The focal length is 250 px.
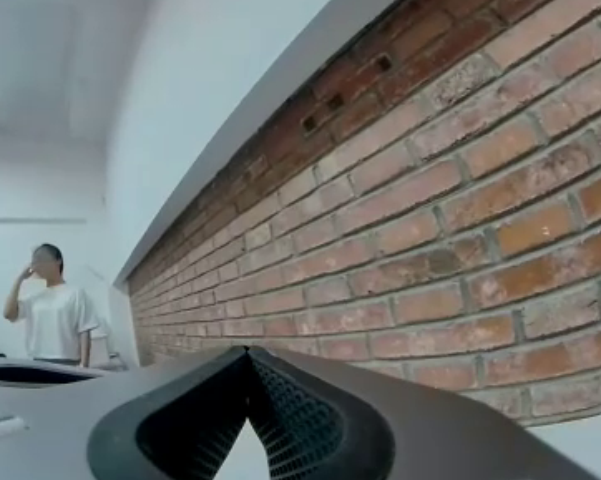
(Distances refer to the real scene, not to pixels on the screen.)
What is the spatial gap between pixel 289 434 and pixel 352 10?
50.2cm

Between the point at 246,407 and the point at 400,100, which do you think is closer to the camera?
the point at 246,407

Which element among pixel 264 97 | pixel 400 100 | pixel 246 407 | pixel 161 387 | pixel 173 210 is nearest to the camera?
pixel 161 387

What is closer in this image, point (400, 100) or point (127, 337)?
point (400, 100)

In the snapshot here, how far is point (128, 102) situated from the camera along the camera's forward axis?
1291mm

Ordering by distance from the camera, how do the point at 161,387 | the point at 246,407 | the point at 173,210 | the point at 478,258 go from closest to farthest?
the point at 161,387, the point at 246,407, the point at 478,258, the point at 173,210

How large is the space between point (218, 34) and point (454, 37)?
0.539 m

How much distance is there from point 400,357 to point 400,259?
0.538ft

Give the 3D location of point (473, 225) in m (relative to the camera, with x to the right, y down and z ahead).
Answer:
(0.244, -0.017, 0.330)

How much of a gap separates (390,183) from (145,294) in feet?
5.623

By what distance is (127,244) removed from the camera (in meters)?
1.252

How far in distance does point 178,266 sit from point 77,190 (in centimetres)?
207.8

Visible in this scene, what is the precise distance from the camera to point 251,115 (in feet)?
1.660

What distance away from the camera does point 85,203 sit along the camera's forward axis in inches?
78.10

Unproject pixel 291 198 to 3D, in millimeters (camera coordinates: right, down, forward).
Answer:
(-19, -93, 563)

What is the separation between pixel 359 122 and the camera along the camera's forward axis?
435 mm

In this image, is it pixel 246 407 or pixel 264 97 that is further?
pixel 264 97

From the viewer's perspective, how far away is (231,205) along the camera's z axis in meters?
0.728

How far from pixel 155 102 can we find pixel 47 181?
221.1 centimetres

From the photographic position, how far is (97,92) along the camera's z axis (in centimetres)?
162.6

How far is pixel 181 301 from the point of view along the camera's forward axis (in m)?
1.044

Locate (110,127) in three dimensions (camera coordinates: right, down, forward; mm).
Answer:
(-1911, -1153, 1946)

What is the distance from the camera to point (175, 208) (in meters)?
0.847
